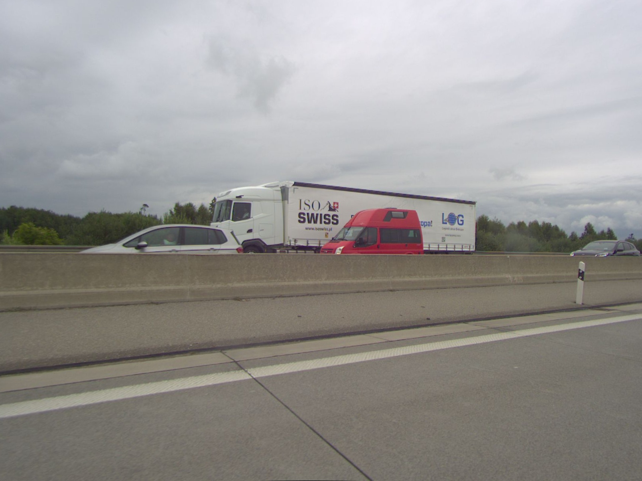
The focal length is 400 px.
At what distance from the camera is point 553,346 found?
5.94m

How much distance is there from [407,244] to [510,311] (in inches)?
351

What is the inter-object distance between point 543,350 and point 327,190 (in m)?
15.4

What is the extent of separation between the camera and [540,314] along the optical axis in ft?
28.8

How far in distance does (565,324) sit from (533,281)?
565 centimetres

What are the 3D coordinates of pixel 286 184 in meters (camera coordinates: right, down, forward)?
(-1.73, -2.68, 19.84)

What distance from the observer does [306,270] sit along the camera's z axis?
8.90 metres

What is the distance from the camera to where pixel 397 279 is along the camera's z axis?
10177 millimetres

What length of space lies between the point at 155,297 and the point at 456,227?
21.6 metres

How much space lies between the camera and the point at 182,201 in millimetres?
66265

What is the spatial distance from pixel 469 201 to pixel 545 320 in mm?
19052

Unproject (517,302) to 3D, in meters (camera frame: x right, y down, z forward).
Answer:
(4.95, 1.49, 10.03)

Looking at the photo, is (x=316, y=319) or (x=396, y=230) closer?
(x=316, y=319)

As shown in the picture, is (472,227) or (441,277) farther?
(472,227)

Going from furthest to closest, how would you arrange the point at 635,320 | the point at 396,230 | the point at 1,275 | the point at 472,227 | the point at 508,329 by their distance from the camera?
1. the point at 472,227
2. the point at 396,230
3. the point at 635,320
4. the point at 508,329
5. the point at 1,275

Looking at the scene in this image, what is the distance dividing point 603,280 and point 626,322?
759cm

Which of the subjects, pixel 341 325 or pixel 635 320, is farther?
pixel 635 320

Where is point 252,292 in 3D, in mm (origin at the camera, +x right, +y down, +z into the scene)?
(-1424, 1034, 8102)

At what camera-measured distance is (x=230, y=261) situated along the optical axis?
800 cm

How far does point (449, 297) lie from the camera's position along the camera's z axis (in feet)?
31.7

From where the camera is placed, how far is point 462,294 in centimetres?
1011

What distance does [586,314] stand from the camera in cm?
898

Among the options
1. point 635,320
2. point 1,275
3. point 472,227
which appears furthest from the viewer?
point 472,227
